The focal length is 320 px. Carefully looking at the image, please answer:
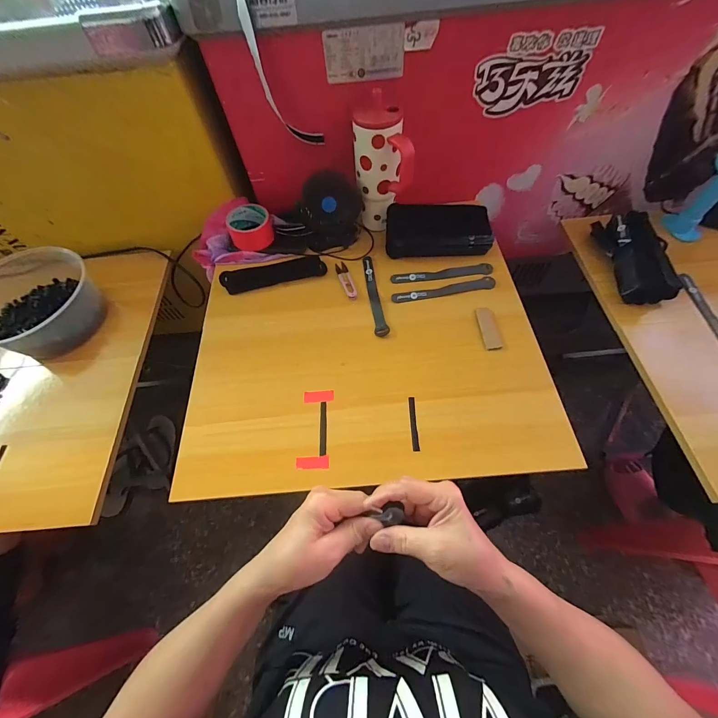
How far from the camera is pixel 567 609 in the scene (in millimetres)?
273

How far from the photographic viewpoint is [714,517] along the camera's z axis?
617mm

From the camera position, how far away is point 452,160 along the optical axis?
0.644 meters

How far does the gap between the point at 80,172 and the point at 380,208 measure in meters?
0.620

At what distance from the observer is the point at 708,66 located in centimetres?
52.0

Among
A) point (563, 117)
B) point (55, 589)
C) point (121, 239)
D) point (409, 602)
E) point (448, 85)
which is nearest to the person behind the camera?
point (409, 602)

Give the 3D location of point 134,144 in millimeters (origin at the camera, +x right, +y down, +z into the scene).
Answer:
(-460, -439, 647)

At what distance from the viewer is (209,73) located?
53.1cm

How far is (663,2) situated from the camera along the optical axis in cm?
45.6

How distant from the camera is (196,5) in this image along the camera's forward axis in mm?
441

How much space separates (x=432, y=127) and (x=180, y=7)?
422 millimetres

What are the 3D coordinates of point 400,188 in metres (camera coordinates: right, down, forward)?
(0.078, -0.320, 0.591)

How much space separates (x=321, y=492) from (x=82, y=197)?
841mm

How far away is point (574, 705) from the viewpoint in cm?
28.1

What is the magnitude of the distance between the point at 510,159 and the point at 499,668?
0.853m

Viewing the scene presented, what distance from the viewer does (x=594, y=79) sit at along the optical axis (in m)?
0.534

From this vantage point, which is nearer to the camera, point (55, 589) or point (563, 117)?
point (563, 117)

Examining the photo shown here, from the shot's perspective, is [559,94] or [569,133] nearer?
[559,94]

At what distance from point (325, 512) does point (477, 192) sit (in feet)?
2.430

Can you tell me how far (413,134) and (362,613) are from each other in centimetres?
80.7

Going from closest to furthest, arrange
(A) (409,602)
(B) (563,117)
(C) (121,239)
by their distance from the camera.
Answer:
(A) (409,602) < (B) (563,117) < (C) (121,239)

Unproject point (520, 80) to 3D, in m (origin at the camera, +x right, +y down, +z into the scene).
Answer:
(0.274, -0.472, 0.535)

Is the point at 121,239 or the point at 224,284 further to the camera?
the point at 121,239
